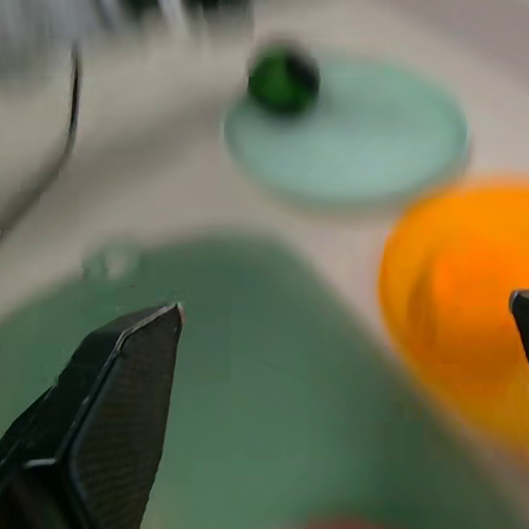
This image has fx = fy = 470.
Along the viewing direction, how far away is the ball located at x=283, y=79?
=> 40.1 cm, roughly.
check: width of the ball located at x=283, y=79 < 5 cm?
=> no
